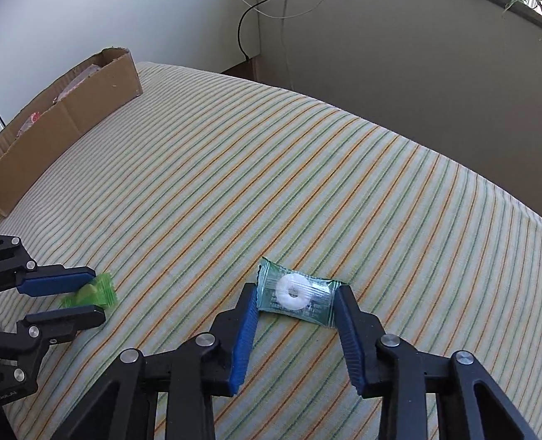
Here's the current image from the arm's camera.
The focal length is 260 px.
Comparing how far the surface at (462, 48) and the surface at (413, 197) are from the camera, the farther is the surface at (462, 48).
The camera's distance to the surface at (390, 17) comes out to 320 mm.
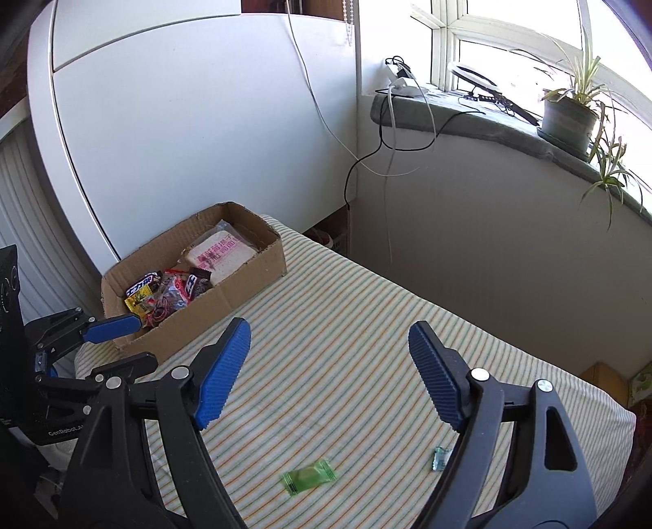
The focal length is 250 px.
Comparing how far the surface at (418, 258) and the surface at (134, 157) are from the camera, the farther is the surface at (418, 258).
The camera's distance to the surface at (431, 368) comes out to 84 mm.
